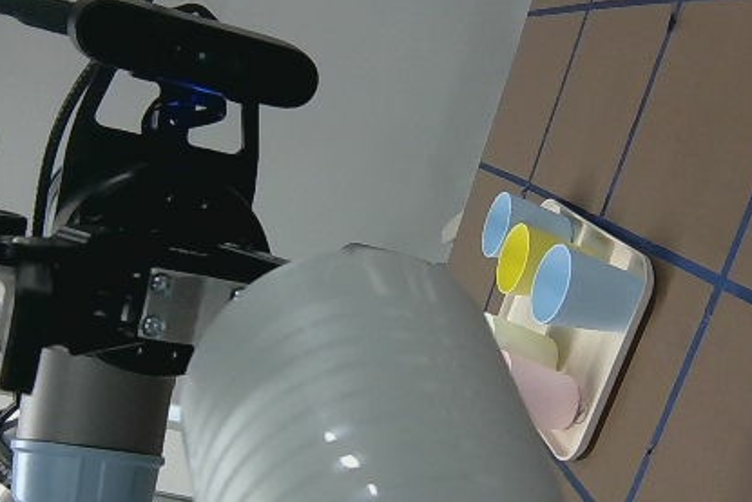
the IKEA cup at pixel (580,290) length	9.5 cm
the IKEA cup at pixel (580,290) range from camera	75.9 cm
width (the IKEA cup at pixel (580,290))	6.5 cm
